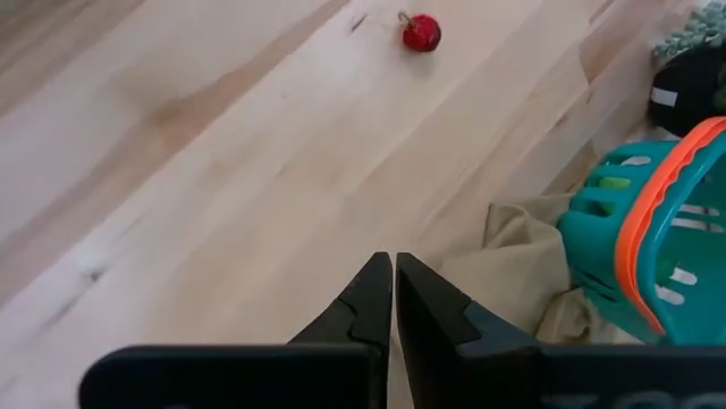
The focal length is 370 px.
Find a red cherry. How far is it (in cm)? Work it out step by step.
Position in the image: (420, 33)
Edges: (402, 31), (440, 31)
Size in pixels = 440 - 402 = 38 px
True size ~ 2.4 cm
Depth = focal length * true size / size in pixels = 370 * 2.4 / 38 = 23.4 cm
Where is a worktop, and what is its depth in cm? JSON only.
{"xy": [205, 170], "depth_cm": 19.8}
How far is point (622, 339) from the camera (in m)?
0.452
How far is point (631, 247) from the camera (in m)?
0.258
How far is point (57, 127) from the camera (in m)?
0.165
